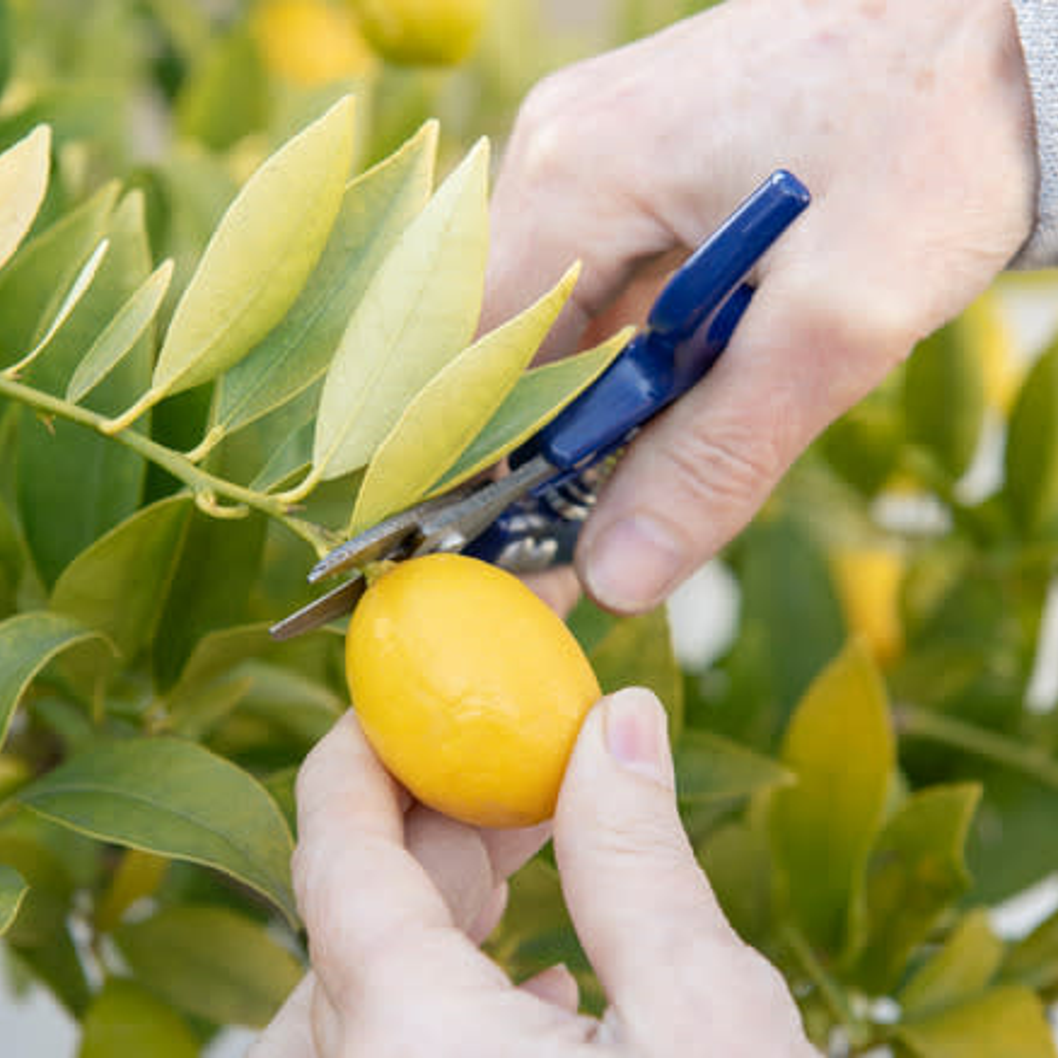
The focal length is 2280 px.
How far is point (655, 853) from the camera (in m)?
0.381
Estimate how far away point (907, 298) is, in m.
0.455
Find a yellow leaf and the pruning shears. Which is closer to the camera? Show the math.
Yellow leaf: at (407, 322), depth ≈ 37.2 cm
Pruning shears: at (576, 431), depth ≈ 43.3 cm
Compare the depths: 37.2 < 43.3
Answer: yellow leaf
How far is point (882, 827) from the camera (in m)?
0.486
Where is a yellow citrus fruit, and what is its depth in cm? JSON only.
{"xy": [467, 689], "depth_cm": 37.8}
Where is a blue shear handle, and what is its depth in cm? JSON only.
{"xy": [672, 334], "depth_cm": 44.0}
